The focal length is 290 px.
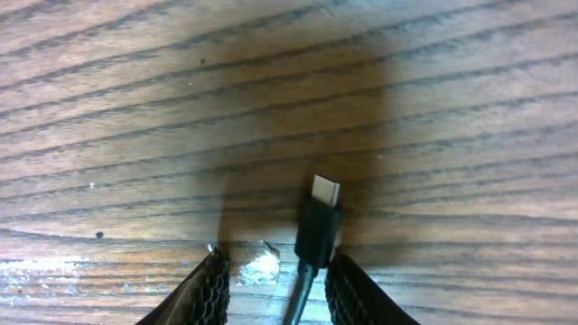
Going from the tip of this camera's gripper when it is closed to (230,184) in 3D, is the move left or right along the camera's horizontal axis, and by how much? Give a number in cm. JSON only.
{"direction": "left", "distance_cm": 1.7}

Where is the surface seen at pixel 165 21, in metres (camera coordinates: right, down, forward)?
(-0.033, -0.039, 0.080)

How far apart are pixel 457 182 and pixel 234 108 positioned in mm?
69

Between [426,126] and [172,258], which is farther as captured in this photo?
[172,258]

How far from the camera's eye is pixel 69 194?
101 mm

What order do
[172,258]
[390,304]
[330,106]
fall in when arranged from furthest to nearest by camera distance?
1. [172,258]
2. [330,106]
3. [390,304]

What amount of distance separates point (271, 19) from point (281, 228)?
0.206 feet

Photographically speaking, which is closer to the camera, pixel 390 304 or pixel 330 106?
pixel 390 304

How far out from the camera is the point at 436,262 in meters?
0.095

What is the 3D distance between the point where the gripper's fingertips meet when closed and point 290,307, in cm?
2.0

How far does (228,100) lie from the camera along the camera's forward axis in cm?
8.5

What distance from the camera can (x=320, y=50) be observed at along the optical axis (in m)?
0.079

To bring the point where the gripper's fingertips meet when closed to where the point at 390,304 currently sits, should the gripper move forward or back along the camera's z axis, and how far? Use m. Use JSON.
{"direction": "back", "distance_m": 0.032}

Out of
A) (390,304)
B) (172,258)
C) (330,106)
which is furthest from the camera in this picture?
(172,258)

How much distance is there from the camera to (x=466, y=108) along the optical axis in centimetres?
7.9

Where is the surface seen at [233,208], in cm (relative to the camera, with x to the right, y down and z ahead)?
(-1.7, 1.5, 9.6)

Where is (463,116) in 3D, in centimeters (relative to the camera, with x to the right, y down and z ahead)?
(4.9, -1.2, 8.0)

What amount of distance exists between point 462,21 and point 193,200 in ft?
0.303

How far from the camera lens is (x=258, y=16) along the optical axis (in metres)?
0.078

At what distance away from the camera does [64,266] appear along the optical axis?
0.365ft

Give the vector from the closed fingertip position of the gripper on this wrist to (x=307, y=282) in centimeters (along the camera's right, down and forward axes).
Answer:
(0.7, 0.5, 0.3)

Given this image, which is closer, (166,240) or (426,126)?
(426,126)

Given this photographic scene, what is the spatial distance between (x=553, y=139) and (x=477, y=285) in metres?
0.051

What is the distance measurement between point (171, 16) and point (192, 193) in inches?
2.08

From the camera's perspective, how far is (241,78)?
83 millimetres

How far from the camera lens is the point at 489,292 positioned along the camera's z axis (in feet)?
0.316

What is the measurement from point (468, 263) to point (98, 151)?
125mm
